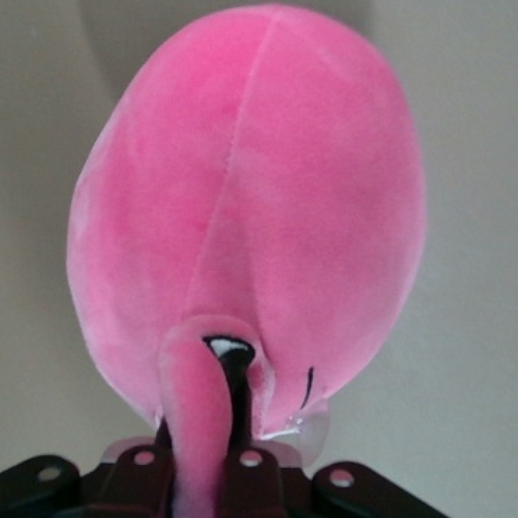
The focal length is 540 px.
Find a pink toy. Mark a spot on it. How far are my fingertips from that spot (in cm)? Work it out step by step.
Where the fingertips would meet: pixel (210, 442), depth ≈ 16.4 cm
Pink toy: pixel (247, 203), depth ≈ 15.9 cm
Forward = object depth - fingertip depth = 15.9 - 16.4 = -0.5 cm
Right of the fingertips ≈ 1.1 cm
Down from the fingertips ≈ -7.2 cm
Total distance = √(forward² + right² + down²) = √((-0.5)² + 1.1² + (-7.2)²) = 7.3 cm
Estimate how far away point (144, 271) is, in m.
0.16
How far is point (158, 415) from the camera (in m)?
0.15
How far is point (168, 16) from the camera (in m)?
0.29
